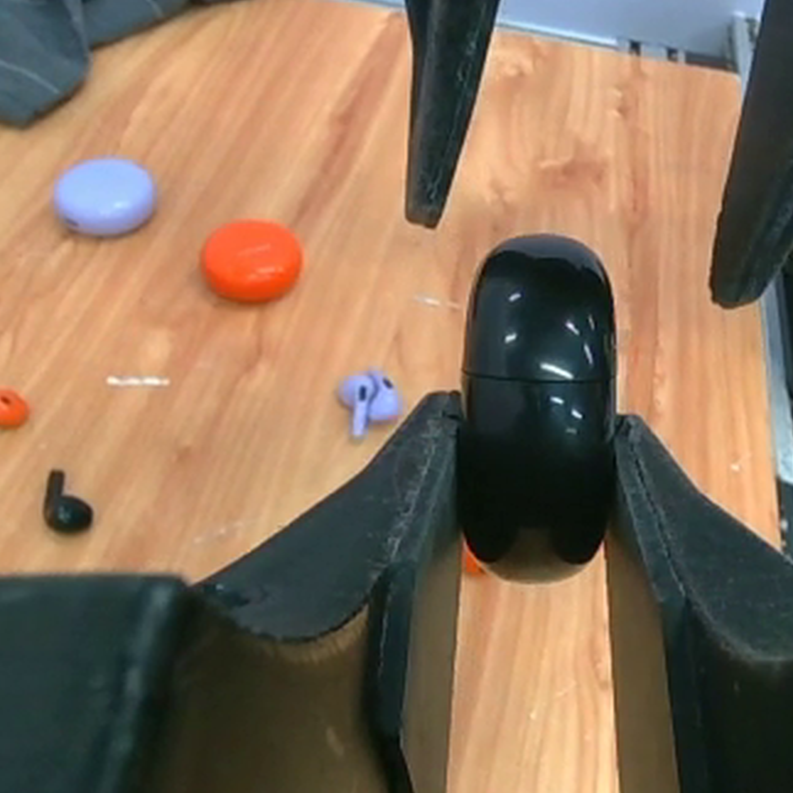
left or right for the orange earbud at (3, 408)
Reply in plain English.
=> For alignment with the orange earbud at (3, 408), the direction of travel is left.
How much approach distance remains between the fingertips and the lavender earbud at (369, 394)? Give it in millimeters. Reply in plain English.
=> Looking down the gripper's axis, the fingertips are behind the lavender earbud at (369, 394) by 163 millimeters.
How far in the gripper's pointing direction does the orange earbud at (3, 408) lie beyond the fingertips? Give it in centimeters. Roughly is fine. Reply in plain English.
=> Looking down the gripper's axis, the fingertips are behind the orange earbud at (3, 408) by 13 centimeters.
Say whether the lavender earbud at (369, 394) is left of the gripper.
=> Yes.
